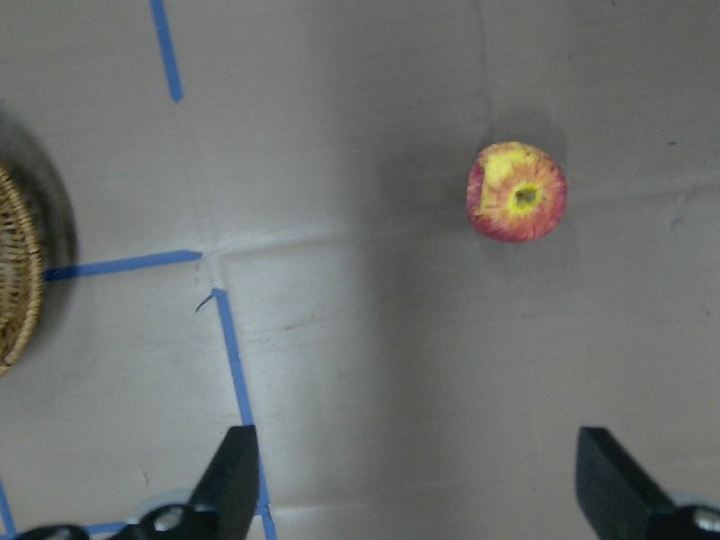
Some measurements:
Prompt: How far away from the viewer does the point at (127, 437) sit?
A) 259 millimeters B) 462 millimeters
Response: B) 462 millimeters

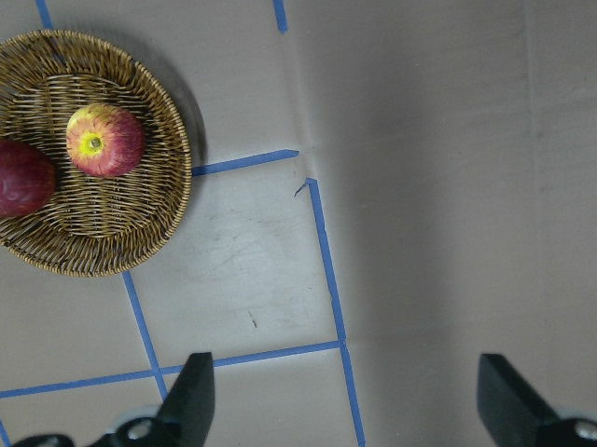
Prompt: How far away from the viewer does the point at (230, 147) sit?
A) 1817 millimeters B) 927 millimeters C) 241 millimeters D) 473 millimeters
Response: D) 473 millimeters

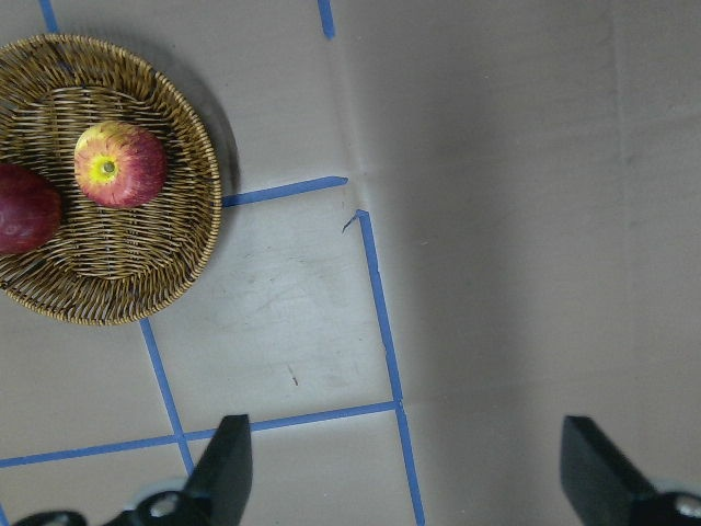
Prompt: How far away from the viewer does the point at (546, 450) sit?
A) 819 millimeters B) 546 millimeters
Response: B) 546 millimeters

